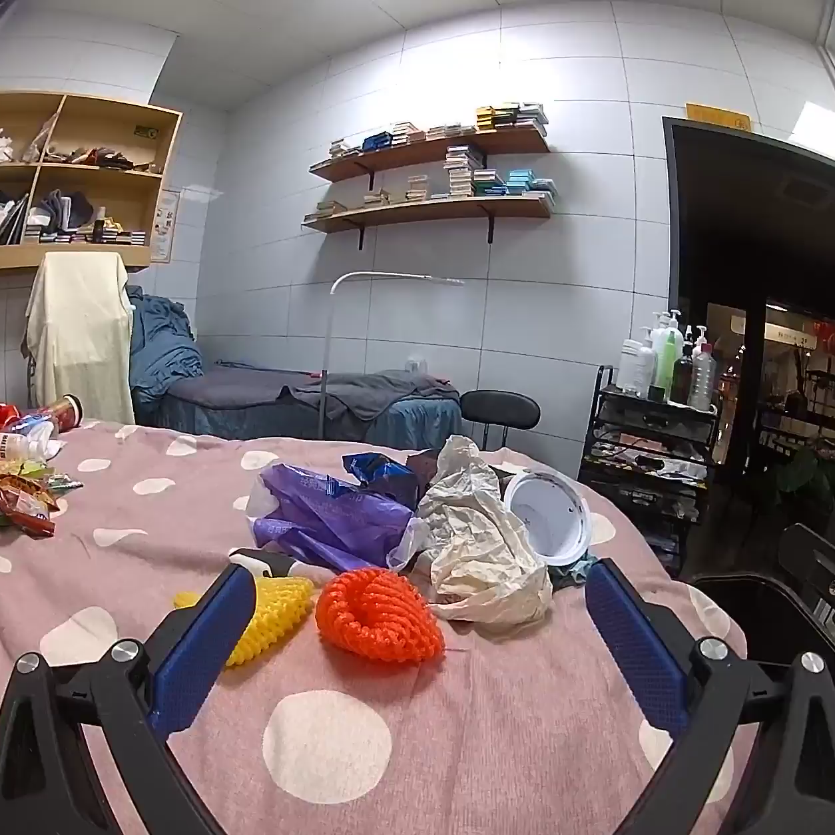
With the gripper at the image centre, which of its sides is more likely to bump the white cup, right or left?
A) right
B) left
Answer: A
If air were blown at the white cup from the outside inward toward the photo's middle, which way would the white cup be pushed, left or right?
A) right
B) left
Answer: B
